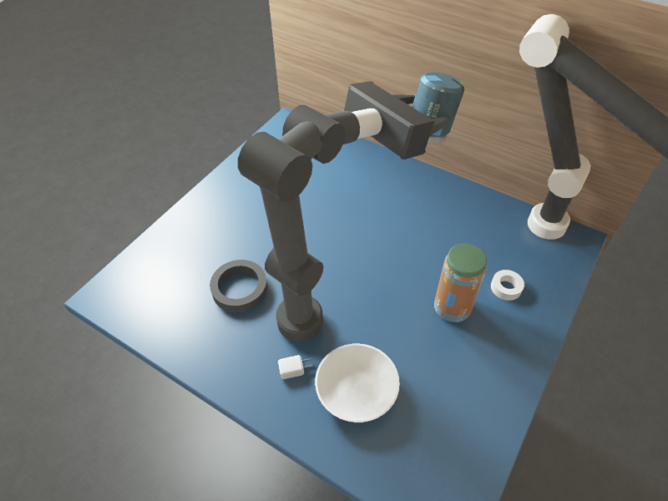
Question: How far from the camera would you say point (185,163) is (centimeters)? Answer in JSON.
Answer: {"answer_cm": 251}

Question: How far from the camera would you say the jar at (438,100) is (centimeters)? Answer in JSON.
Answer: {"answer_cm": 89}

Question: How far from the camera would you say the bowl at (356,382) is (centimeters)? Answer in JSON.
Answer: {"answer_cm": 89}

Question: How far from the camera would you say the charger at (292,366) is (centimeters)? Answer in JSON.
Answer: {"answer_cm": 89}

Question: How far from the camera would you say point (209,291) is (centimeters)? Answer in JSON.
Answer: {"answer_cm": 101}

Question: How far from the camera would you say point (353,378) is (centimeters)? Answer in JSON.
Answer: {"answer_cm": 90}

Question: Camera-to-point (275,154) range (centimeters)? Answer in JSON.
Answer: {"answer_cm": 63}

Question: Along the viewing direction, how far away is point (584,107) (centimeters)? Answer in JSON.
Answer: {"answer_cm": 94}

